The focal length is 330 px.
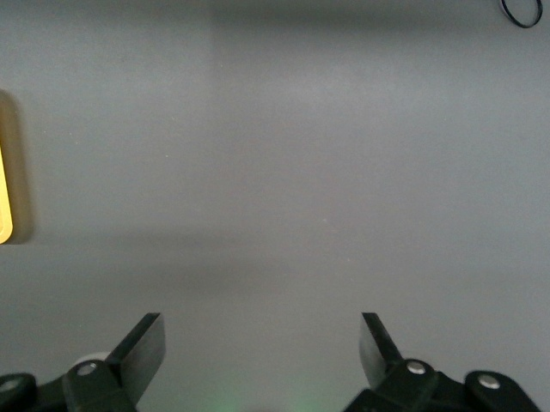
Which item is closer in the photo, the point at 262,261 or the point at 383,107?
the point at 383,107

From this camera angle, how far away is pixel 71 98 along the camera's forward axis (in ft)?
1.787

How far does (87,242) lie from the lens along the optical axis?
0.594 m

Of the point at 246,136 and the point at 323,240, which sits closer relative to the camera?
the point at 246,136

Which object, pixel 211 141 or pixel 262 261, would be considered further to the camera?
pixel 262 261

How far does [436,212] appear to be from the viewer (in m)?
0.588

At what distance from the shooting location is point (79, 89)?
542mm

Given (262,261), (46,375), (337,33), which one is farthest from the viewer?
(46,375)

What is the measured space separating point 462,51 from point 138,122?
21.44 inches

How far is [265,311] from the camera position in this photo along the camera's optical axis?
623 millimetres

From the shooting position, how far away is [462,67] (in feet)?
1.772

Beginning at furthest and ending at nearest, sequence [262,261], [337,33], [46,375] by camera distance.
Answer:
[46,375] > [262,261] > [337,33]

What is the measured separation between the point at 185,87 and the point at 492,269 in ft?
2.086

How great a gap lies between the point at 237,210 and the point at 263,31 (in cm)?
29.6

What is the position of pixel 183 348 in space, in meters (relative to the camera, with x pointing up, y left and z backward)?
(-0.273, 0.181, -0.637)

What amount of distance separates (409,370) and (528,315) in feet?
2.308

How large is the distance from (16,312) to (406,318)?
734 millimetres

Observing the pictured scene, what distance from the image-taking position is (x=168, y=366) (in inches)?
25.41

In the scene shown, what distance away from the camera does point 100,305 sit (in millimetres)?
618

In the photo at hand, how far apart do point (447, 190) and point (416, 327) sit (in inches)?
10.47

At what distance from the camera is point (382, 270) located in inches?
23.95

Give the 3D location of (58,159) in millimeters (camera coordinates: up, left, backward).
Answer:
(83, 374, -564)

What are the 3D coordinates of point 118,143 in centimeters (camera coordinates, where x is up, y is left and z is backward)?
(10.8, 26.9, -56.0)
